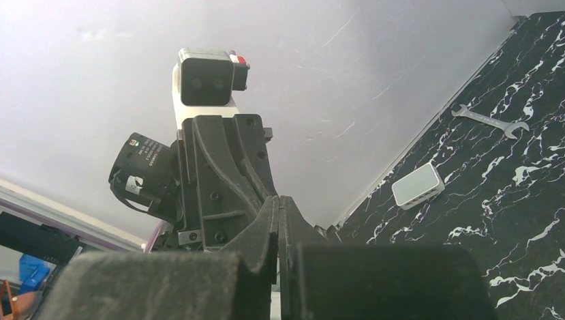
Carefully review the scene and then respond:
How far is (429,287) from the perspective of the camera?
31mm

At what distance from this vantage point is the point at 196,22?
601 millimetres

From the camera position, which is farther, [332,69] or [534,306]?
[332,69]

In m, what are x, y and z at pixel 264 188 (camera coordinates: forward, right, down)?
(0.191, -0.011, 0.019)

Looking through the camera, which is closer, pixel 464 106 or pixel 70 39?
pixel 70 39

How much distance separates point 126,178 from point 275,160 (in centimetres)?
50.4

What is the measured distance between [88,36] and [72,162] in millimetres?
272

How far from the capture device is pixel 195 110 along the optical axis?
9.71 inches

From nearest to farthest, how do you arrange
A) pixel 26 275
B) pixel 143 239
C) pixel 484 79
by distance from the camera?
pixel 484 79, pixel 143 239, pixel 26 275

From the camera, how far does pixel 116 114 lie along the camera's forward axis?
0.635m

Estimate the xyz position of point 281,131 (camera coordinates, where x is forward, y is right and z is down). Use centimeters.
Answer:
(73.2, -0.4, -7.0)

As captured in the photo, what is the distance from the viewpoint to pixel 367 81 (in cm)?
72.8

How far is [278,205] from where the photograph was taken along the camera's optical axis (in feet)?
0.418

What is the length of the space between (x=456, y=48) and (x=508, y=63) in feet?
0.418

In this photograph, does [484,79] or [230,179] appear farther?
[484,79]

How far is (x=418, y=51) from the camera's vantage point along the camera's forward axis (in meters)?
0.725

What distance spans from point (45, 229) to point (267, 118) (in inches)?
23.02

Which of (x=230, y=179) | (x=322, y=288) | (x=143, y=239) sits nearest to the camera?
(x=322, y=288)

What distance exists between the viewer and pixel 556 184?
0.460 metres

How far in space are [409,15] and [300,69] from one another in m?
0.283

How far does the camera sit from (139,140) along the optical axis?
27.8cm

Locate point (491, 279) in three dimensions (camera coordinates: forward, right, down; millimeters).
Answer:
(459, 331, 189)

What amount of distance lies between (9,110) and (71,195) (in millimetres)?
209
